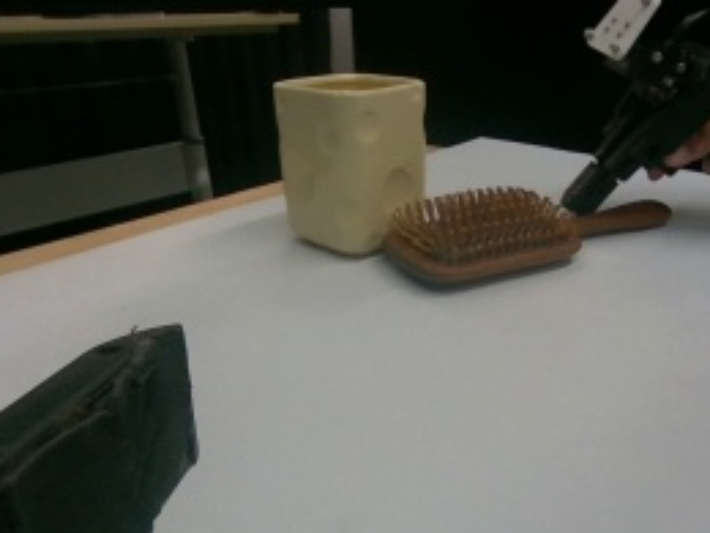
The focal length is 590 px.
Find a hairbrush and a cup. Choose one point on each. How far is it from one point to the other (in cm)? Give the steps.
Hairbrush: pixel (471, 236), depth: about 36.7 cm
Cup: pixel (350, 116), depth: about 36.1 cm
Difference in the image plane: about 10.4 cm
Depth difference = 36.7 - 36.1 = 0.6 cm
Distance = sqrt(difference in the image plane^2 + depth difference^2) = sqrt(10.4^2 + 0.6^2) = 10.4 cm
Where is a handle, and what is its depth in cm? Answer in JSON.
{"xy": [640, 214], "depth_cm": 46.6}
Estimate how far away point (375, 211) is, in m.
0.397
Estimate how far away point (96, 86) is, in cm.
176.1
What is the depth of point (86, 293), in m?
0.362
